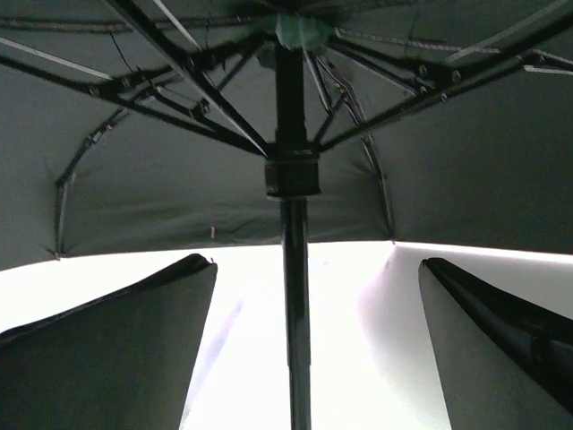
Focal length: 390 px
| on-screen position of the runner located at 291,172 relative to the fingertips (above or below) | above |
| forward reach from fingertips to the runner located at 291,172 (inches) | 1 |
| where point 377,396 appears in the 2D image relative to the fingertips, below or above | below |
